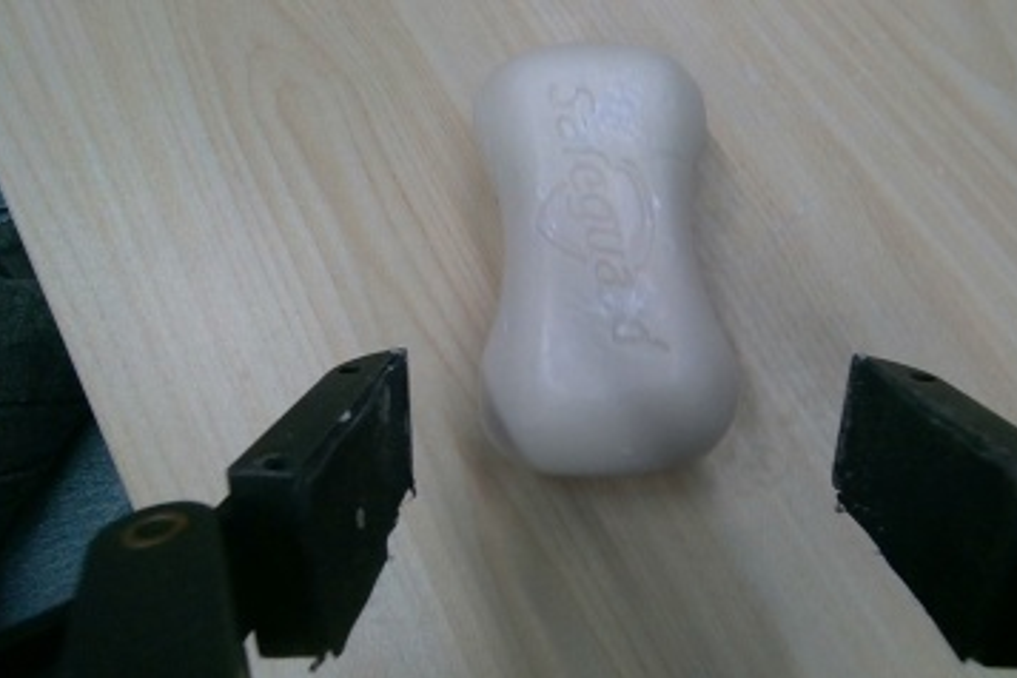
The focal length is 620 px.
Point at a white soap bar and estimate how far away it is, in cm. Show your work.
Position in the image: (608, 263)
Opposite edges: (601, 48), (615, 475)
Span in pixels = √((615 − 601)² + (475 − 48)²) = 427 px
Actual span ≈ 8.9 cm
Depth = focal length × actual span ÷ span in pixels = 620 × 8.9 ÷ 427 = 12.9 cm
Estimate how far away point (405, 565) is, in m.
0.136
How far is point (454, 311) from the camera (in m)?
0.147
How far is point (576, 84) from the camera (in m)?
0.127
